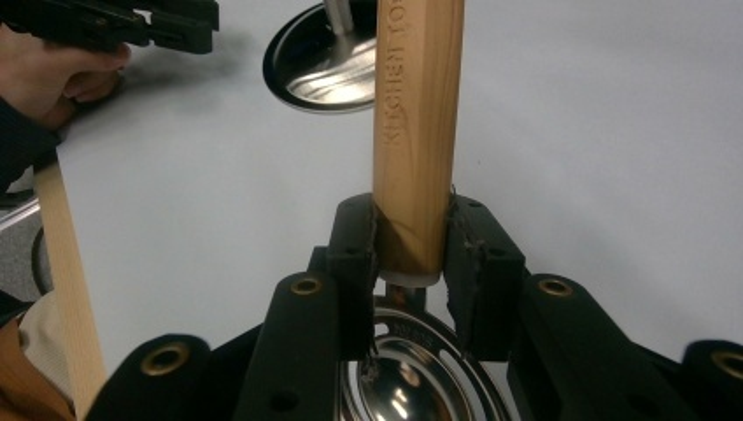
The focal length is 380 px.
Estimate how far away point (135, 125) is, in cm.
31.5
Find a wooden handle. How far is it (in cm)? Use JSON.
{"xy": [419, 23], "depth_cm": 8.7}
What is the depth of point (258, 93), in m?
0.308
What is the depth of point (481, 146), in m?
0.245
